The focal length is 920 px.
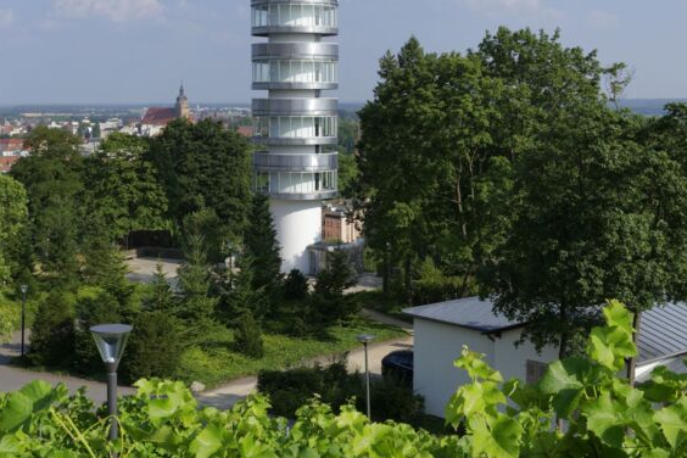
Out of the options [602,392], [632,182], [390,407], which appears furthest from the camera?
[390,407]

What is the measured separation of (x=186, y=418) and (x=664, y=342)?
17.3 metres

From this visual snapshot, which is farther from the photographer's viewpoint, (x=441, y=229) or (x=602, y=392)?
(x=441, y=229)

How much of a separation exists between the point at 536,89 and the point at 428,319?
12.7 m

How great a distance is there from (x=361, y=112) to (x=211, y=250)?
26.3 feet

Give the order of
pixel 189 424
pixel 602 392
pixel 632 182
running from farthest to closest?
pixel 632 182, pixel 189 424, pixel 602 392

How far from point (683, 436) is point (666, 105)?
52.7 feet

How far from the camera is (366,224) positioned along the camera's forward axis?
34.6m

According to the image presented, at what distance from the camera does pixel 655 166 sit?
1767cm

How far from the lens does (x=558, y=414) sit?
3.50 metres

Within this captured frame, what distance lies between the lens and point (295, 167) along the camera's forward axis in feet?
132

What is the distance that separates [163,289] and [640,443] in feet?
84.0

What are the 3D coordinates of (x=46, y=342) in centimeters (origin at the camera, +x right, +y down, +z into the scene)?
(-861, 331, 2634)

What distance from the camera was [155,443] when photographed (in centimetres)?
487

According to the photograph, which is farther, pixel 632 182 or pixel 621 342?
pixel 632 182

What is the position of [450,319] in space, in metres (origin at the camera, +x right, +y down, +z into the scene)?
(2.49, 2.12, 21.79)

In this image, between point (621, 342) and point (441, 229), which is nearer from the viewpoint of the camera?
point (621, 342)

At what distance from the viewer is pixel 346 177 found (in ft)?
224

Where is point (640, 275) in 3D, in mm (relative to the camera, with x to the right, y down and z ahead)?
(5530, 865, 17540)

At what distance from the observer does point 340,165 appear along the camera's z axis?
228 ft

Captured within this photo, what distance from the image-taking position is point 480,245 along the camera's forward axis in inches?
1172

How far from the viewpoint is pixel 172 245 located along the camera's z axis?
5417 cm

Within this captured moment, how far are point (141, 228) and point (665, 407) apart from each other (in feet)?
153
